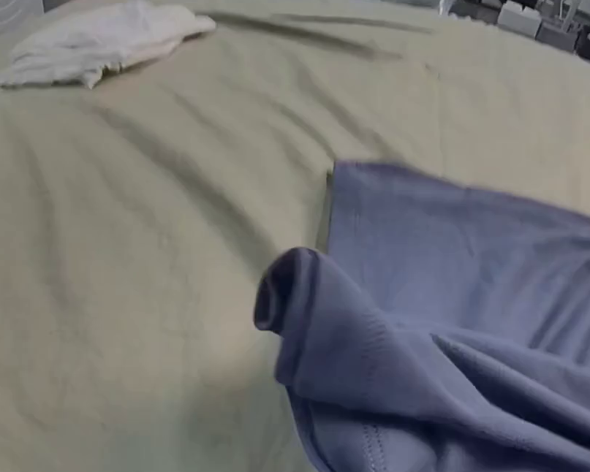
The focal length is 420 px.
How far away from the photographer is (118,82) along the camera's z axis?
1.439 ft

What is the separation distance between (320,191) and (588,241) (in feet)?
0.69

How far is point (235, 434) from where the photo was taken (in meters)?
0.17

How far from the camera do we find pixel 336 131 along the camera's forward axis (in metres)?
0.36

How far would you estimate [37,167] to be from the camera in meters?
0.33

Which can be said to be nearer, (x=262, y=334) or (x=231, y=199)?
(x=262, y=334)

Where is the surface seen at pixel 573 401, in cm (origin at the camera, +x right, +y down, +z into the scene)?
(14.1, 8.0, 16.5)

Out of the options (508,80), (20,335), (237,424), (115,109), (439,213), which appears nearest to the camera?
(237,424)

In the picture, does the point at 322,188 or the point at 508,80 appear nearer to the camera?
the point at 322,188

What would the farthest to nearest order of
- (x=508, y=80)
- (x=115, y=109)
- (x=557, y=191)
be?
(x=508, y=80) > (x=115, y=109) > (x=557, y=191)

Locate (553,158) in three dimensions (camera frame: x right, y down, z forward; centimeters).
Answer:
(25.3, -9.1, 36.3)

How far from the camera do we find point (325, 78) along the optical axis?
43.7cm

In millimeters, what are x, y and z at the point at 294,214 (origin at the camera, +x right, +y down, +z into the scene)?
(-1, -14, 277)

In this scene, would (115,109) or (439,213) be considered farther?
(115,109)

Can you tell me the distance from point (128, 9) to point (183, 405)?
59.1cm

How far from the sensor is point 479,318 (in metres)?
0.22

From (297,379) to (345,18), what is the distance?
25.51 inches

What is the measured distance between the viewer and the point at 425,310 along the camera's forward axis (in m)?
0.22

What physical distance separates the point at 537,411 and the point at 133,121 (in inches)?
15.30

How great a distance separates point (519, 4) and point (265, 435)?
12.738ft

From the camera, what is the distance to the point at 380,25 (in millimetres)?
626

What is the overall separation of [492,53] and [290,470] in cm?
66.5

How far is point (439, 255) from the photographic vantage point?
0.824 feet
